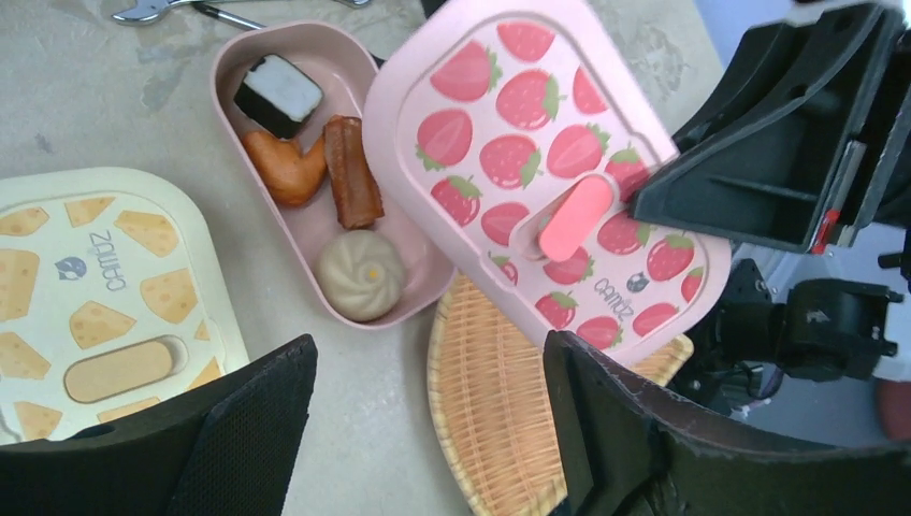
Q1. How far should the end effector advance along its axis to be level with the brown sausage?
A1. about 16.1 centimeters

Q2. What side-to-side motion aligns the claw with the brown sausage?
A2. left by 6.2 centimeters

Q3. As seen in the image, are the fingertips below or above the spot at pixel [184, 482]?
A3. above

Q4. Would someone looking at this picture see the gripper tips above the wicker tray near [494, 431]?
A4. yes

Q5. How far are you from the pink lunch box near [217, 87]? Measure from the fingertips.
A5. about 20.7 centimeters

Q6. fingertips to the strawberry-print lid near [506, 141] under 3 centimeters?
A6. no

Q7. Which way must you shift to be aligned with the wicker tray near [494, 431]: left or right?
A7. right

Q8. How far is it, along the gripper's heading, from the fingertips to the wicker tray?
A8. about 5.7 centimeters

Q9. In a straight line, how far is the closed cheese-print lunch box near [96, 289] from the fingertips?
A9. about 16.9 centimeters

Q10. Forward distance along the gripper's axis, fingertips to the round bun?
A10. about 10.0 centimeters

